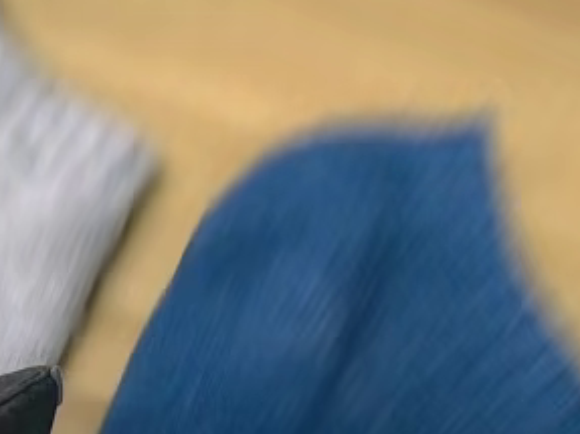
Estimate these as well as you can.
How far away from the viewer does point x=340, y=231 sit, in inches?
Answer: approximately 6.3 in
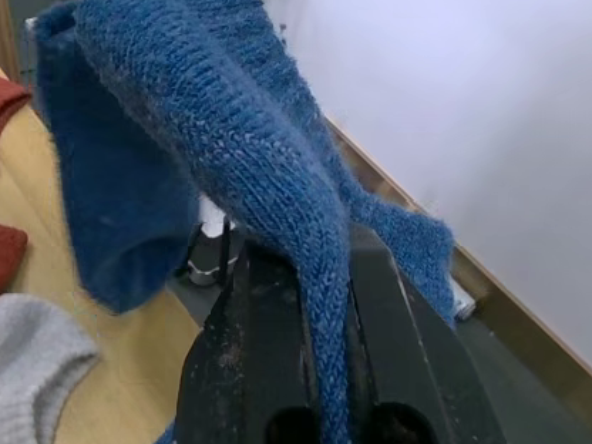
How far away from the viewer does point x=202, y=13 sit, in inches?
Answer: approximately 3.7 in
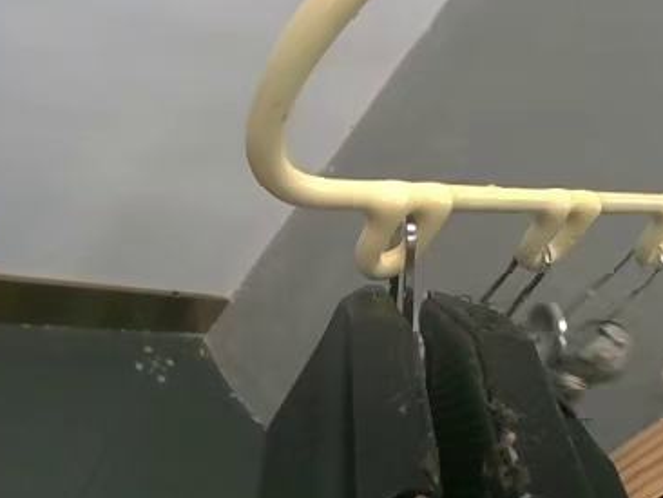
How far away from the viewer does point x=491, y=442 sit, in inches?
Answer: approximately 2.6 in
